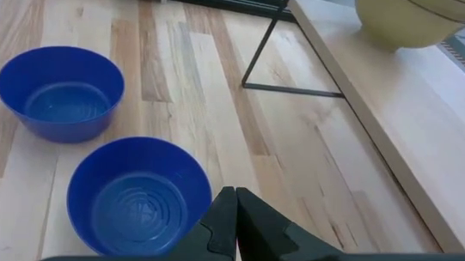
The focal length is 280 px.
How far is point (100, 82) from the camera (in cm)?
34.0
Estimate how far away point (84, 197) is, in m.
0.25
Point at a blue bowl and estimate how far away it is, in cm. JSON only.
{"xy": [61, 86], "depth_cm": 33.5}
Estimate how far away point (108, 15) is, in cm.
46.5
